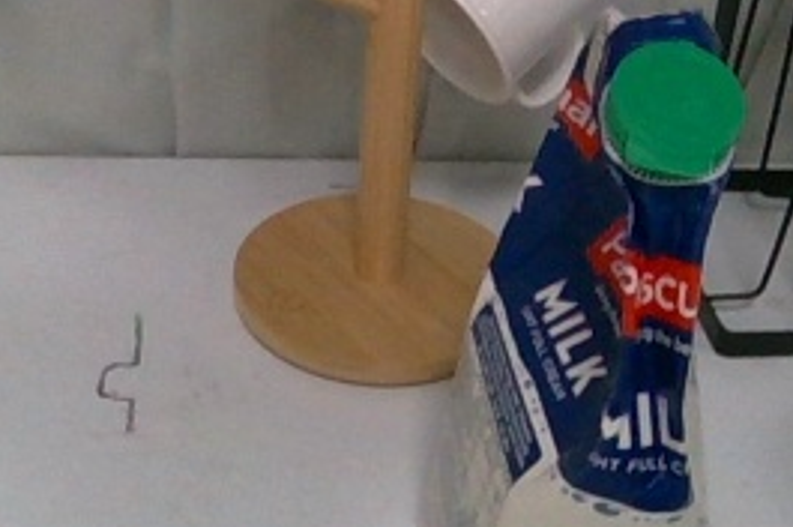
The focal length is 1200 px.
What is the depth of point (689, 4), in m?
0.567
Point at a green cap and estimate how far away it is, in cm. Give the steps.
Pixel: (674, 103)
Edges: (605, 107), (743, 107)
Size in the image = 743 - 605 = 138 px
Real size: about 3.0 cm
Distance = focal length * real size / size in the image = 1200 * 3.0 / 138 = 26.1 cm
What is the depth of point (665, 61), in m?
0.274
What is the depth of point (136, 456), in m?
0.448
